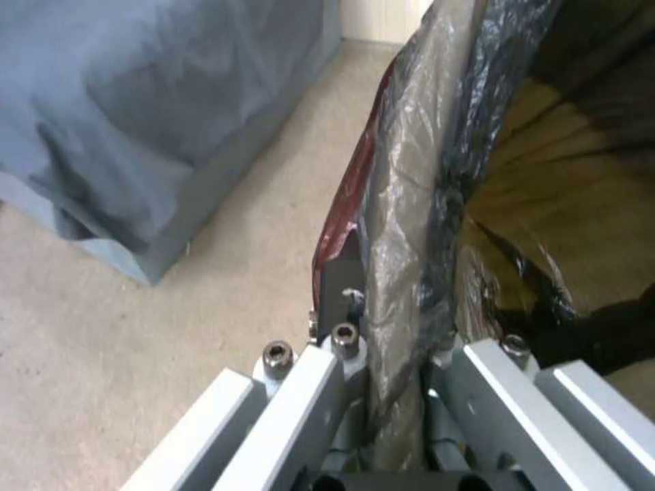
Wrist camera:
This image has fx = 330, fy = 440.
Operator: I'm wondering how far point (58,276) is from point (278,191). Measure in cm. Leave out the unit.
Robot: 44
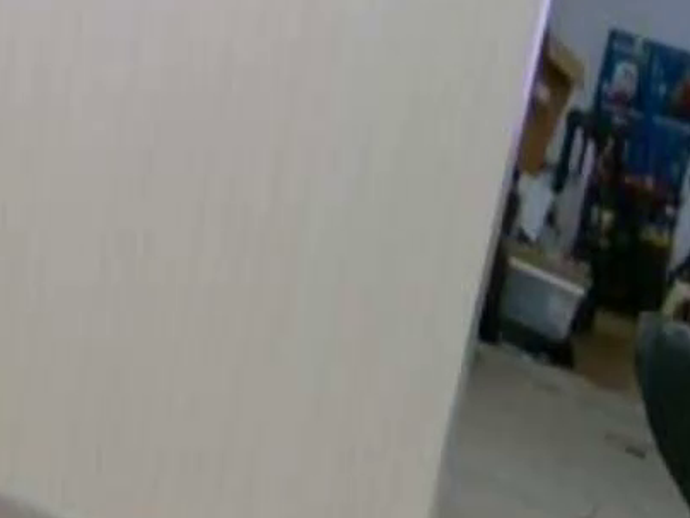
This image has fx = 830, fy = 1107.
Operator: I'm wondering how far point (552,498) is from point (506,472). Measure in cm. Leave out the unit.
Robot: 14
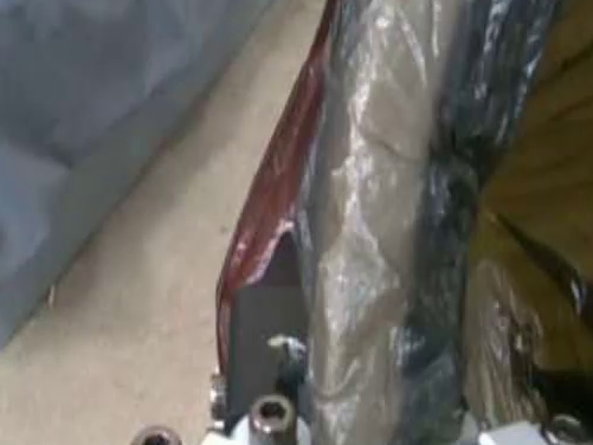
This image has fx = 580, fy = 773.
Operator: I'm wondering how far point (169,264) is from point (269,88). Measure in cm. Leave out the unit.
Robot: 29
